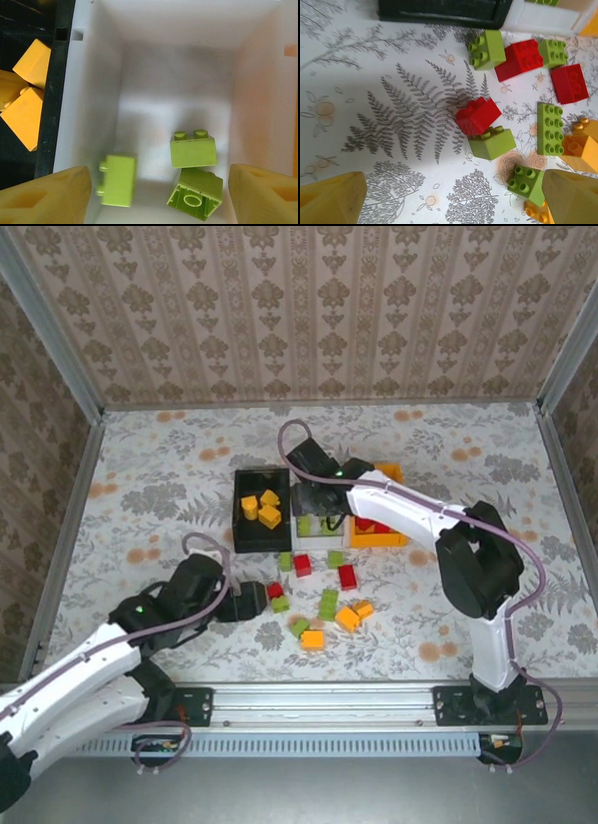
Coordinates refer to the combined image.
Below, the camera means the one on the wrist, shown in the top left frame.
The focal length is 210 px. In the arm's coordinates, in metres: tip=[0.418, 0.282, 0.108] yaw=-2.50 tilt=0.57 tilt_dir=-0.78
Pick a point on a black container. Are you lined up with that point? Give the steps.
Black container: at (17, 31)
Going straight down, the gripper lands at: (168, 149)
Gap right in the image: about -0.139 m
Gap up in the image: about 0.109 m
Image right, in the arm's axes = (cos(yaw), sin(yaw)) = (cos(-2.50), sin(-2.50)) = (-0.801, -0.598)
Image up, in the arm's axes = (-sin(yaw), cos(yaw)) = (0.598, -0.801)
Move = gap right * image right + gap up * image up = -0.139 * (-0.801, -0.598) + 0.109 * (0.598, -0.801) = (0.177, -0.004) m
Goal = tip + move = (0.418, 0.282) + (0.177, -0.004) = (0.595, 0.278) m
Length of the move = sqrt(0.177^2 + (-0.004)^2) = 0.177 m
Lined up (within 0.02 m)? 0.177 >= 0.02, so no
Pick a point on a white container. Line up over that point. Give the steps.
White container: at (187, 31)
Going straight down, the gripper lands at: (168, 149)
Gap right in the image: about 0.017 m
Gap up in the image: about 0.092 m
Image right, in the arm's axes = (cos(yaw), sin(yaw)) = (cos(-2.50), sin(-2.50)) = (-0.801, -0.598)
Image up, in the arm's axes = (-sin(yaw), cos(yaw)) = (0.598, -0.801)
Move = gap right * image right + gap up * image up = 0.017 * (-0.801, -0.598) + 0.092 * (0.598, -0.801) = (0.041, -0.084) m
Goal = tip + move = (0.418, 0.282) + (0.041, -0.084) = (0.459, 0.198) m
Length of the move = sqrt(0.041^2 + (-0.084)^2) = 0.093 m
Lined up to begin with (within 0.02 m)? 0.093 >= 0.02, so no
